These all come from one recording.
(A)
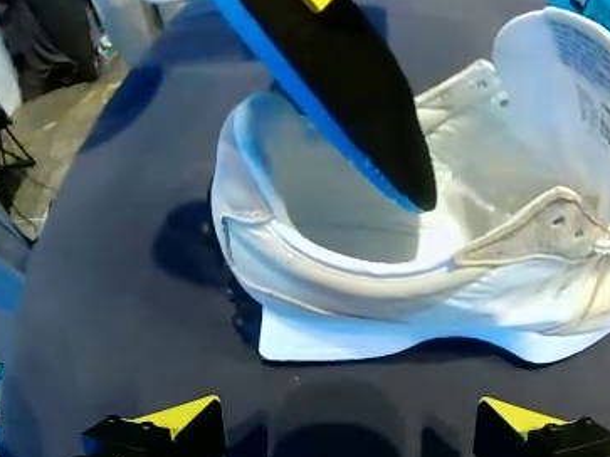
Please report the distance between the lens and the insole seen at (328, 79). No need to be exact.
The insole seen at (328, 79) sits about 9 centimetres away.

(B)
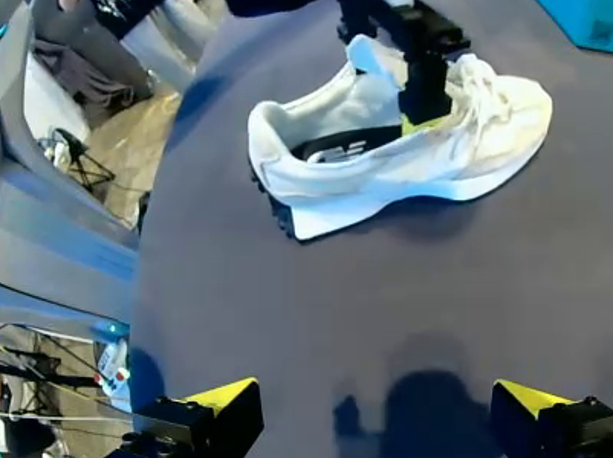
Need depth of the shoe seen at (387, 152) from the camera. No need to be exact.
That's 22 centimetres.

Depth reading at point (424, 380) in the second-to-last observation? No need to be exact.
It's 17 centimetres away.

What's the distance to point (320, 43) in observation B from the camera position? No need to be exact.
Roughly 44 centimetres.

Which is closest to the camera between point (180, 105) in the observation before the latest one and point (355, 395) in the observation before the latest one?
Pretty sure it's point (355, 395) in the observation before the latest one.

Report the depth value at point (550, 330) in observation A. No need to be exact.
14 centimetres, roughly.

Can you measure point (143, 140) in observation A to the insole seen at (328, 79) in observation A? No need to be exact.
About 27 centimetres apart.

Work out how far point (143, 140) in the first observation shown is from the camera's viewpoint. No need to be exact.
Somewhere near 30 centimetres.

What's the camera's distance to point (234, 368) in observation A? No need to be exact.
19 centimetres.

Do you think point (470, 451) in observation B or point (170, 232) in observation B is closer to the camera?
I'd say point (470, 451) in observation B.

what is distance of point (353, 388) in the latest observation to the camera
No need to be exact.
I'd estimate 24 centimetres.

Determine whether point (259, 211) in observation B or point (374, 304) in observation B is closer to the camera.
Point (374, 304) in observation B is nearer the lens.

